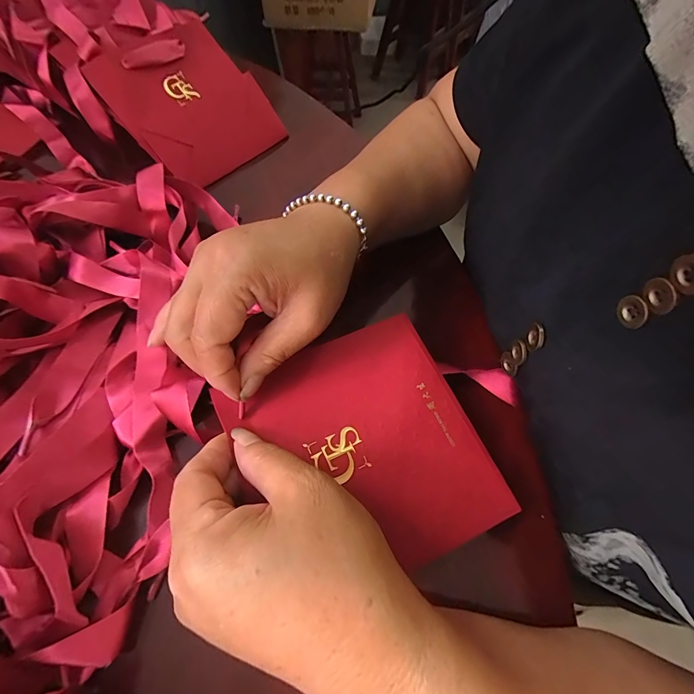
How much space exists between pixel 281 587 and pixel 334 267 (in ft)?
0.470

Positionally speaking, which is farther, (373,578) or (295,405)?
(295,405)

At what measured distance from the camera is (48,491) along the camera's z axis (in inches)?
7.86

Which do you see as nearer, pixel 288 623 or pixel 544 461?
pixel 288 623

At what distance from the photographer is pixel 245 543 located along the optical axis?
0.414ft

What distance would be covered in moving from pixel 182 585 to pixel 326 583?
1.93 inches

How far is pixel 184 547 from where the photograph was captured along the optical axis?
0.129m

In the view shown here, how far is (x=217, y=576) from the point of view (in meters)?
0.121

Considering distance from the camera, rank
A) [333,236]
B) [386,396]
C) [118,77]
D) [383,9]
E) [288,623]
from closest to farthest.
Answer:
[288,623], [333,236], [386,396], [118,77], [383,9]

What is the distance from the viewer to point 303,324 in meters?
0.188

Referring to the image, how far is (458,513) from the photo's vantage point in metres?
0.202

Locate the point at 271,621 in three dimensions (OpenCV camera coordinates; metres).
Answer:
(-0.024, 0.088, 0.117)

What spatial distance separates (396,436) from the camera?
0.679ft

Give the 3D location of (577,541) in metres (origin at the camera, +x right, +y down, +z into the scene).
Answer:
(0.135, 0.113, 0.214)

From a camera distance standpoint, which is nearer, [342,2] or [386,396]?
[386,396]

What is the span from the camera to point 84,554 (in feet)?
0.647

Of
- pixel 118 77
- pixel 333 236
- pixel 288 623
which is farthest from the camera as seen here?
pixel 118 77

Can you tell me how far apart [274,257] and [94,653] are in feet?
0.682

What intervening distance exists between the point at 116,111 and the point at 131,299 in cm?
21.4

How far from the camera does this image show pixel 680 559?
0.173 m

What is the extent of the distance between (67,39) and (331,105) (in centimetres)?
156.4

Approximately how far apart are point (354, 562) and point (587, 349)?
0.144 m

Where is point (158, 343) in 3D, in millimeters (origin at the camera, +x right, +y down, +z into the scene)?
(-116, -3, 221)
